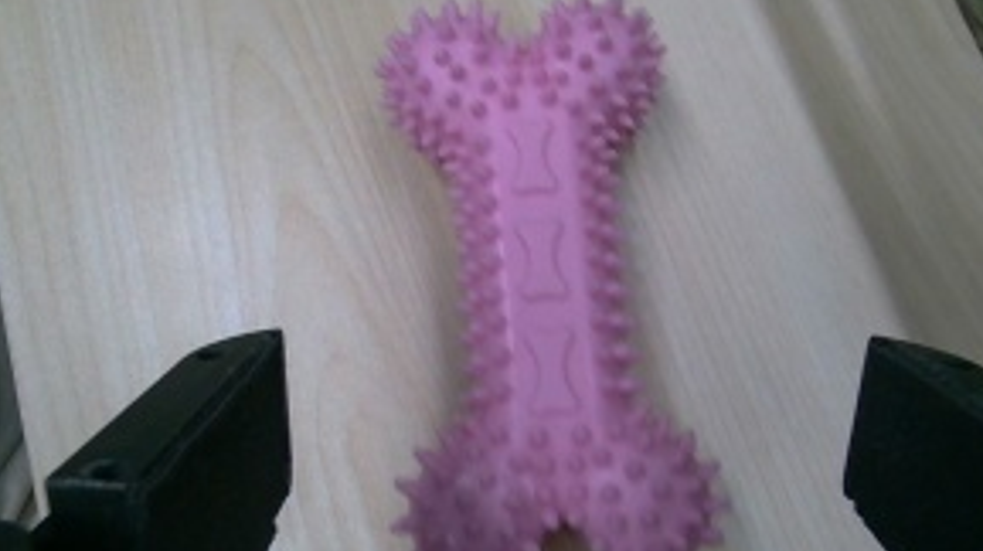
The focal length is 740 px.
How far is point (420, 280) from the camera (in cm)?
16.5
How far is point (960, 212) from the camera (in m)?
0.164
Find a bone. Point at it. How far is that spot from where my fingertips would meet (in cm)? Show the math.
Where the fingertips would meet: at (553, 359), depth: about 11.2 cm
Bone: at (542, 273), depth: about 13.6 cm
Ahead = object depth - fingertip depth = 13.6 - 11.2 = 2.4 cm
Right of the fingertips: about 0.0 cm
Down from the fingertips: about -1.4 cm
Total distance = sqrt(ahead^2 + right^2 + down^2) = sqrt(2.4^2 + 0.0^2 + (-1.4)^2) = 2.8 cm
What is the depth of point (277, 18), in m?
0.181
